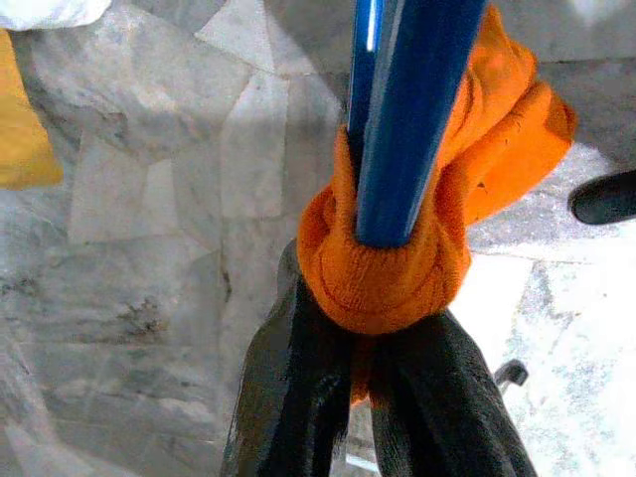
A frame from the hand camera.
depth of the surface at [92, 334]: 1.150m
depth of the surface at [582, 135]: 0.588m
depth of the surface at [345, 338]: 0.064m
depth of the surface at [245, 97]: 0.765m
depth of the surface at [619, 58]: 0.551m
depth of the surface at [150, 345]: 1.068m
